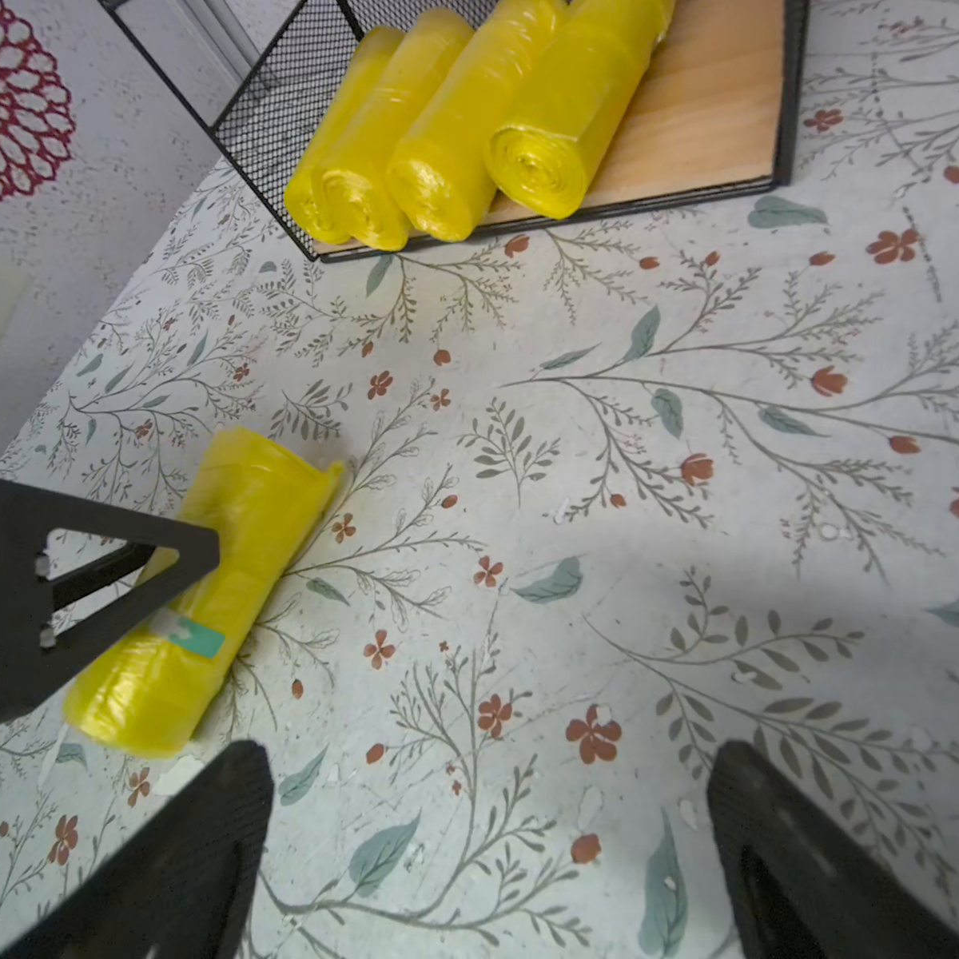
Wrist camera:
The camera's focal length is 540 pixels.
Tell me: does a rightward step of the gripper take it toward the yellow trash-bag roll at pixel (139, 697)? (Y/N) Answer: N.
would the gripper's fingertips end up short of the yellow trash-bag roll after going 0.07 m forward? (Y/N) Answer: Y.
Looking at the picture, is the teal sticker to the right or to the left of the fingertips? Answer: Left.
